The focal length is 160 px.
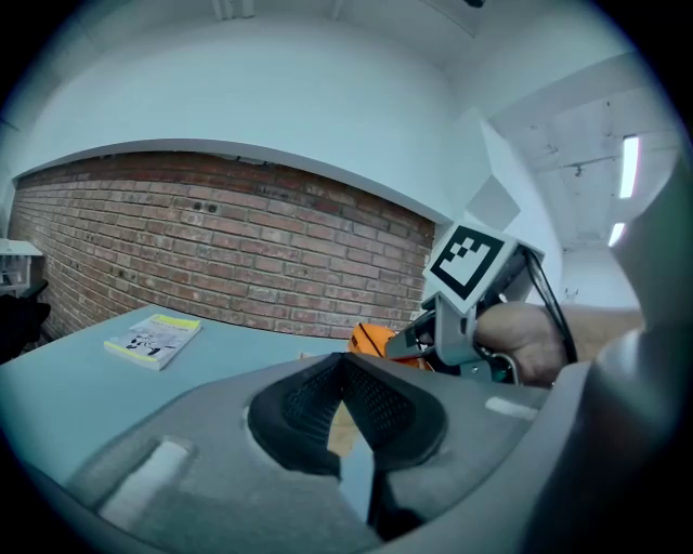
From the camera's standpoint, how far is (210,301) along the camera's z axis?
0.545 m

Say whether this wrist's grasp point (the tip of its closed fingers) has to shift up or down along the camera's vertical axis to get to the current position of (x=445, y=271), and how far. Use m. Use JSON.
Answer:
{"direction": "up", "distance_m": 0.056}

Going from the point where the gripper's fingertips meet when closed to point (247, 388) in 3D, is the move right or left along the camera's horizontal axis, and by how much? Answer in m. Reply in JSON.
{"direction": "left", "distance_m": 0.050}

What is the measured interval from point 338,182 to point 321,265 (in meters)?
0.381

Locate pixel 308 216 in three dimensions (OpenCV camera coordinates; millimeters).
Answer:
(-146, -239, 645)

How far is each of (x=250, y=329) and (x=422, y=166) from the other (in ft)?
3.440

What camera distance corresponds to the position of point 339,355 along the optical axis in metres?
0.105

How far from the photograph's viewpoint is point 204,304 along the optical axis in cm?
53.7

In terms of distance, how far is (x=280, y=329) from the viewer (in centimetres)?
63.6

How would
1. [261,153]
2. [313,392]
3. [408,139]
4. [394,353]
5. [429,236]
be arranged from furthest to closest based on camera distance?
[429,236], [408,139], [261,153], [394,353], [313,392]

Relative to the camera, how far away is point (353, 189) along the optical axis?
2.282 ft

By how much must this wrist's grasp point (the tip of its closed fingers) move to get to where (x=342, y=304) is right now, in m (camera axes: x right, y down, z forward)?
(-0.012, 0.078, 0.600)

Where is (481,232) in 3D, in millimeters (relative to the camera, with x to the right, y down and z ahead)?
(107, -33, 103)

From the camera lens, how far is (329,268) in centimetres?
68.5

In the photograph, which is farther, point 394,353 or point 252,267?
point 252,267

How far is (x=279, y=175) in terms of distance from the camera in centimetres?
59.8

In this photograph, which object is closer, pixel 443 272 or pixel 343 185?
pixel 443 272

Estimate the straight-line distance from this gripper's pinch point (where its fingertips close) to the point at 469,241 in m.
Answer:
0.122

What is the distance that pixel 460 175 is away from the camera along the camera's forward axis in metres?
0.674

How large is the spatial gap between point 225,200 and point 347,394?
0.753 meters

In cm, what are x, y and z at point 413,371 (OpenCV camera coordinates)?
(4.0, 5.5, 8.1)

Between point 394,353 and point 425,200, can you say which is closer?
point 394,353

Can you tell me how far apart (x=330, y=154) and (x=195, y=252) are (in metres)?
0.648

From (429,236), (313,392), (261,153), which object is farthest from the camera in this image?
(429,236)

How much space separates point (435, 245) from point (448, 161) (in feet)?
1.587

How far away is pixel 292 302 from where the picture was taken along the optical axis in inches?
25.43

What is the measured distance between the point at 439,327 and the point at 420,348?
0.143 feet
